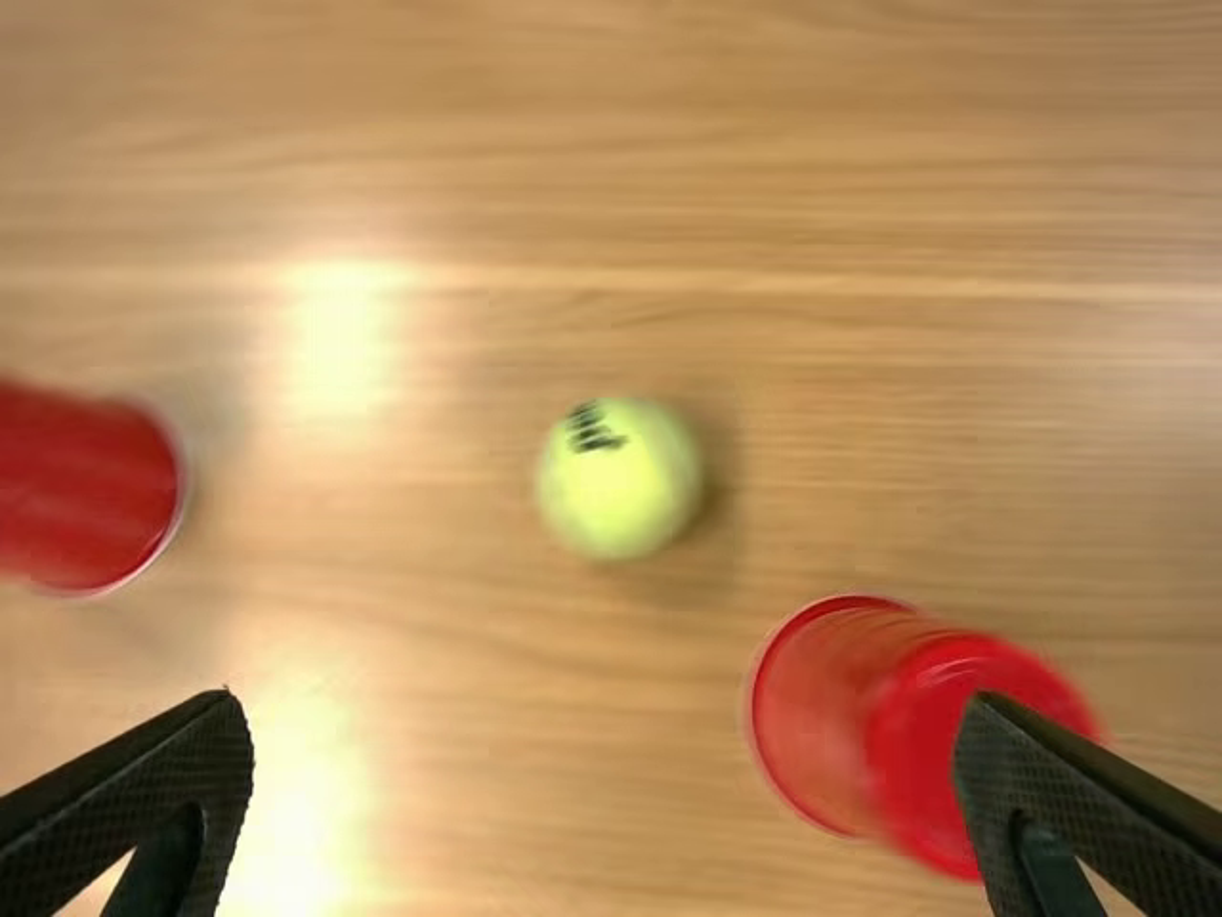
[request] Could you tell me the width of the yellow-green tennis ball? (in m) A rough figure will do. Return JSON.
[reply] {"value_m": 0.07}
[request] From the camera, how far is the yellow-green tennis ball? (in m) A rough figure will do. Return JSON.
[reply] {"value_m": 0.27}
